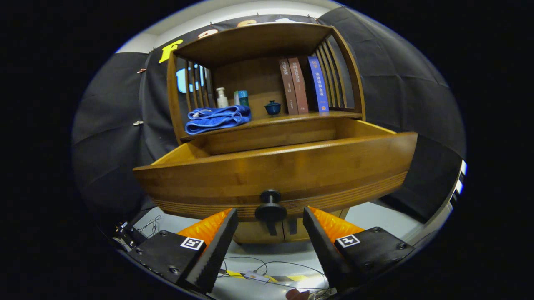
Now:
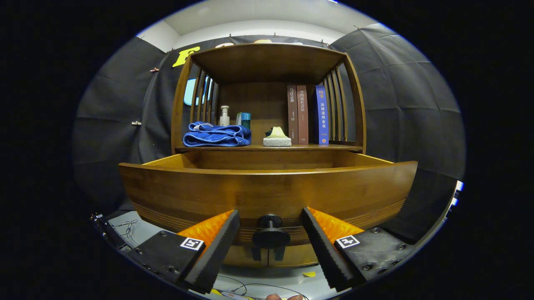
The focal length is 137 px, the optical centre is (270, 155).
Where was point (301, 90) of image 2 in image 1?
[294, 62]
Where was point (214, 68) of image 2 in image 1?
[201, 57]
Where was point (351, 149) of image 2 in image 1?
[350, 116]
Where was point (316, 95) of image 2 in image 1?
[310, 65]
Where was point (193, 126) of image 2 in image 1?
[192, 114]
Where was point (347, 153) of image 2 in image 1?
[347, 120]
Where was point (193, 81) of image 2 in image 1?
[183, 71]
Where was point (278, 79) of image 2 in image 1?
[269, 55]
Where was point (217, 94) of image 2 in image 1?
[210, 78]
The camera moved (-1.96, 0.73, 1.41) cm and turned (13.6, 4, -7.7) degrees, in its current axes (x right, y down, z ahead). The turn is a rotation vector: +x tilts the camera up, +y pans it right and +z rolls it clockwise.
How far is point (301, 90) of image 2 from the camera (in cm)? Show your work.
Match in image 1: (294, 62)
Lens distortion: too large to triangulate
Depth ≈ 47.5 cm
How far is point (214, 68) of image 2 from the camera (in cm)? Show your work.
Match in image 1: (201, 57)
Lens distortion: too large to triangulate
Depth ≈ 42.4 cm
